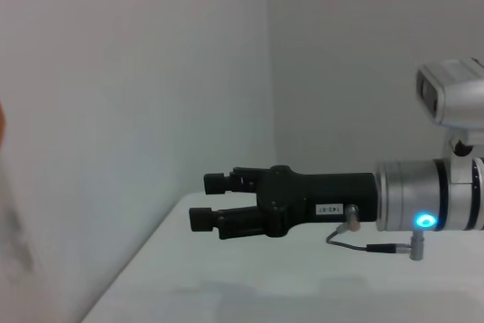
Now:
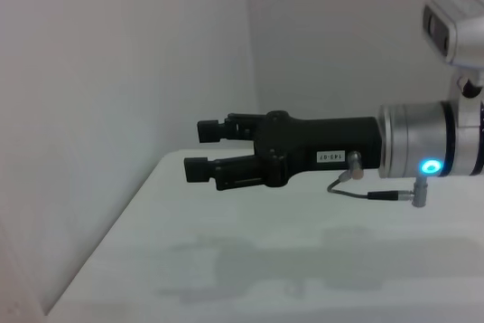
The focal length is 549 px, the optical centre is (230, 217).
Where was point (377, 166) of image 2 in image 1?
[374, 219]
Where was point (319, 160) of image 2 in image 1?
[318, 212]
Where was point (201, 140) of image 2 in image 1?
[207, 192]
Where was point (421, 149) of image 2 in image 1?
[415, 204]
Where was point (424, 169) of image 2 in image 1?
[420, 223]
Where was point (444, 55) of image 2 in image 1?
[434, 116]
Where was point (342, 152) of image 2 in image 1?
[340, 205]
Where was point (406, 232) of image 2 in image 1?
[408, 282]
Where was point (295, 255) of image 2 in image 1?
[298, 303]
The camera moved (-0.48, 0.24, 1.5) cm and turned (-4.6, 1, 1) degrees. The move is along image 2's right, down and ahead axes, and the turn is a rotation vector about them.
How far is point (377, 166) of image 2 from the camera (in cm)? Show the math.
Same point in image 1: (374, 219)
Lens distortion: small
Without the rotation = (374, 219) rotated by (4.6, -1, -1) degrees = (364, 172)
Disparity in x = 364 - 377 = -13 px
Pixels from centre = 364 - 230 = 134 px
Depth = (focal length · move right - pixels from centre · move ahead) / disparity = (549 · (-0.48) - 134 · 1.5) / (-13) = (-263.52 - 201) / (-13) = -464.52 / (-13) = 35.7 cm
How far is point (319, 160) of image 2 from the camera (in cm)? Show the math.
Same point in image 1: (318, 212)
Lens distortion: small
Without the rotation = (318, 212) rotated by (4.6, -1, -1) degrees = (308, 166)
Disparity in x = 308 - 319 = -11 px
Pixels from centre = 308 - 230 = 78 px
Depth = (focal length · move right - pixels from centre · move ahead) / disparity = (549 · (-0.48) - 78 · 1.5) / (-11) = (-263.52 - 117) / (-11) = -380.52 / (-11) = 34.6 cm
